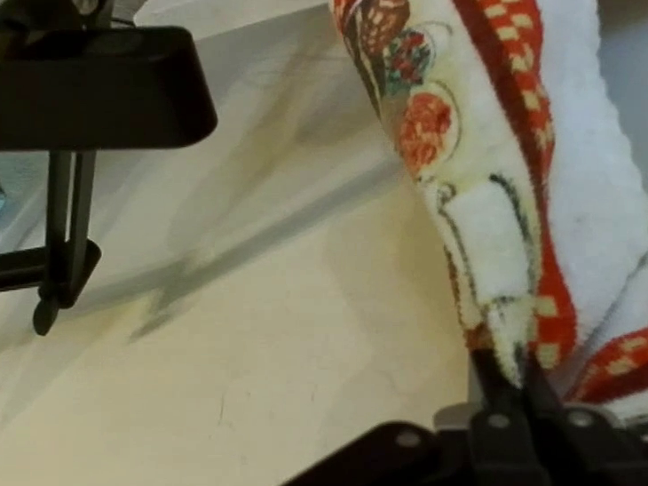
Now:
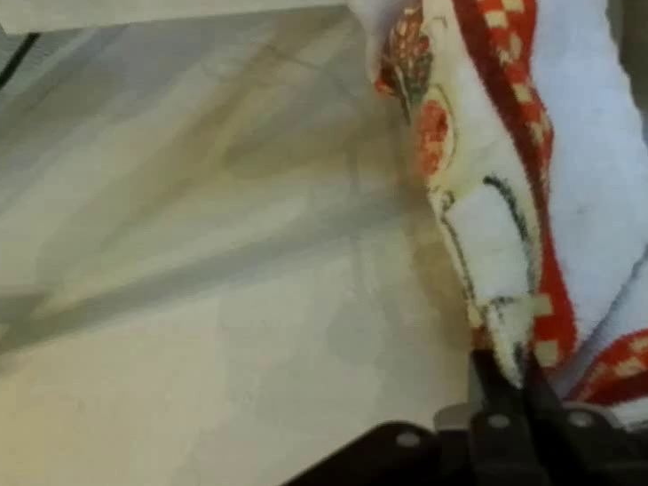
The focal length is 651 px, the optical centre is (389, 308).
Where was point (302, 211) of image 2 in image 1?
[378, 152]
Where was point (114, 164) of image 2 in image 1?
[200, 167]
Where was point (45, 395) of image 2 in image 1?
[221, 314]
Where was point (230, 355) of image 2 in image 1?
[359, 249]
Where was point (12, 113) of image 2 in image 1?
hidden
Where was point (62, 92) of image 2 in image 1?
hidden
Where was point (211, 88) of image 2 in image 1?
[260, 95]
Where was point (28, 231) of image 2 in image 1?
[146, 228]
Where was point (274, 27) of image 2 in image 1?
[297, 39]
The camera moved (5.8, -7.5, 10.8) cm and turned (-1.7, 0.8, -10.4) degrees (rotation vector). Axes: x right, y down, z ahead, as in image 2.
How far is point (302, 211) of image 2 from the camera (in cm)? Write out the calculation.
In image 1: (378, 152)
Lens distortion: small
Corrected for the turn = (378, 152) rotated by (1.7, -0.8, 10.4) degrees = (399, 131)
Shift in x = 399 - 302 = 97 px
Pixels from centre = 399 - 389 = 10 px
Depth = (focal length · move right - pixels from centre · move ahead) / shift = (651 · 5.8 - 10 · 10.8) / 97 = (3775.8 - 108) / 97 = 3667.8 / 97 = 37.8 cm
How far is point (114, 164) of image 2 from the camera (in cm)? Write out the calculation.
In image 1: (200, 167)
Lens distortion: small
Corrected for the turn = (200, 167) rotated by (1.7, -0.8, 10.4) degrees = (219, 113)
Shift in x = 219 - 114 = 105 px
Pixels from centre = 219 - 389 = -170 px
Depth = (focal length · move right - pixels from centre · move ahead) / shift = (651 · 5.8 - (-170) · 10.8) / 105 = (3775.8 - (-1836)) / 105 = 5611.8 / 105 = 53.4 cm
